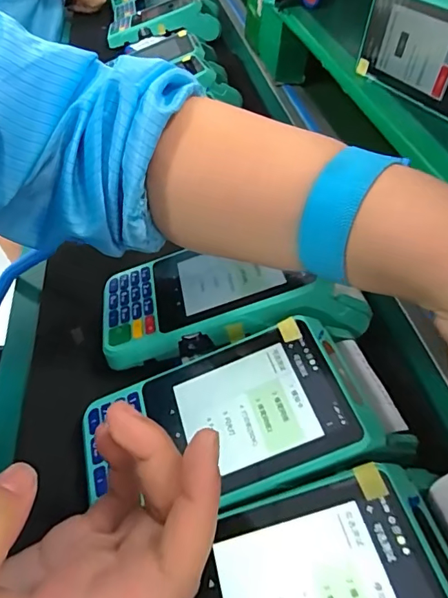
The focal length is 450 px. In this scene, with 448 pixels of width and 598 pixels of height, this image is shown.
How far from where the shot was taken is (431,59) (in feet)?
1.058

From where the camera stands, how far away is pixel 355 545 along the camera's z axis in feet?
0.708

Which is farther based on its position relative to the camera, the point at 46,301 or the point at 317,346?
the point at 46,301

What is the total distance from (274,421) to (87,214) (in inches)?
5.58

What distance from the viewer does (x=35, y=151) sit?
0.210 m

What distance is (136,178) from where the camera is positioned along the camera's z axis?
0.203 metres

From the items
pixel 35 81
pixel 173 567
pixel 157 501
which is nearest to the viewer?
pixel 173 567

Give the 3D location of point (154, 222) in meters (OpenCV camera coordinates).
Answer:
(-0.039, -0.045, 0.239)

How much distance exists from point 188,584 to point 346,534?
0.092 m

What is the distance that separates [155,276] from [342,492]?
0.171 meters

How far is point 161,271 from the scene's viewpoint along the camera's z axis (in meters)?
0.325

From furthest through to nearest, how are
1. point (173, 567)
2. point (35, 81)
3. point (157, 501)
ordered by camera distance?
point (35, 81), point (157, 501), point (173, 567)

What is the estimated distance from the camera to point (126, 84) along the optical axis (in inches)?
7.85

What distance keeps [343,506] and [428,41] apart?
0.305 m

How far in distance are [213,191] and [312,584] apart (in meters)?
0.167

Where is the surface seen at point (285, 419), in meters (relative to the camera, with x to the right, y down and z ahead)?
(0.028, 0.054, 0.248)

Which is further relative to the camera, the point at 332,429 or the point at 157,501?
the point at 332,429

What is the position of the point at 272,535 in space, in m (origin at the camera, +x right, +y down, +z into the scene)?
(0.018, 0.096, 0.224)

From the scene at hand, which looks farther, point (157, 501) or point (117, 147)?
point (117, 147)

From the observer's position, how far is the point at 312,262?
0.214 m

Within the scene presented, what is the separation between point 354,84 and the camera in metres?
0.391

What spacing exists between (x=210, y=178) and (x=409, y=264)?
9.3 centimetres

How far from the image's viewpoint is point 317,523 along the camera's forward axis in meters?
0.222
